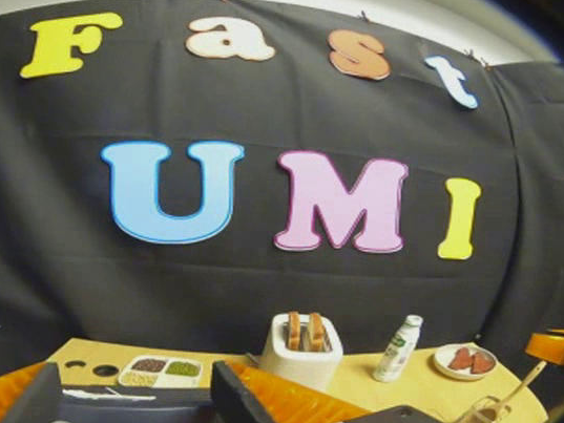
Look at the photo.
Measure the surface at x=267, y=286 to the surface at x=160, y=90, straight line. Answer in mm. 626 millimeters
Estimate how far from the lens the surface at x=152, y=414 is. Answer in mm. 119 millimeters
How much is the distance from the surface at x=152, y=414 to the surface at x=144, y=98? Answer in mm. 805 millimeters
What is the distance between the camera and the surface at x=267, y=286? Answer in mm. 865 millimeters
